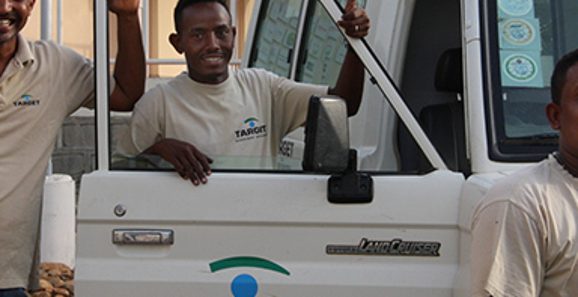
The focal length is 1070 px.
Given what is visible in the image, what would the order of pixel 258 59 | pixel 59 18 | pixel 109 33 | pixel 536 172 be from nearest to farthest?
pixel 536 172 → pixel 109 33 → pixel 258 59 → pixel 59 18

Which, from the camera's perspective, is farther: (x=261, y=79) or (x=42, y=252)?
(x=42, y=252)

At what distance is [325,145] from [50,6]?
17.4 feet

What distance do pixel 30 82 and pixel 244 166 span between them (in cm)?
73

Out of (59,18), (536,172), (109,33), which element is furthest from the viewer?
(59,18)

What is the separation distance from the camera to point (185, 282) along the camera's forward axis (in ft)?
11.0

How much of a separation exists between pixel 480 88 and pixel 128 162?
3.80 ft

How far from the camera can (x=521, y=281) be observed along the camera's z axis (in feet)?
8.12

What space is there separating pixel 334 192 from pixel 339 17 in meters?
0.55

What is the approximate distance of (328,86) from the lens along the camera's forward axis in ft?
12.7

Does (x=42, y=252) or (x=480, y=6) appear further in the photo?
(x=42, y=252)

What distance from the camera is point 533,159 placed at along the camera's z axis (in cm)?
337

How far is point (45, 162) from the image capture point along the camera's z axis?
3.50 meters

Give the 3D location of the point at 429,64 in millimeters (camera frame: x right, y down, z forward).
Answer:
(539, -323, 4110)

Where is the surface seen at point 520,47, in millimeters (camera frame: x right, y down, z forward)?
(757, -331, 3507)

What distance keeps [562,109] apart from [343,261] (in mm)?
952

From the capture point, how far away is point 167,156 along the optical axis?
343 centimetres

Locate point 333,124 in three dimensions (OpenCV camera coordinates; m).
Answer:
(0.13, -0.07, 3.10)

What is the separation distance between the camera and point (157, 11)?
15.8 ft

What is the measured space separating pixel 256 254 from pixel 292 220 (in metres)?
0.15

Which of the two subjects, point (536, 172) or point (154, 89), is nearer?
point (536, 172)

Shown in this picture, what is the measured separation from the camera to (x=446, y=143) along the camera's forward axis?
3.97 m

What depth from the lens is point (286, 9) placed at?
4.80m
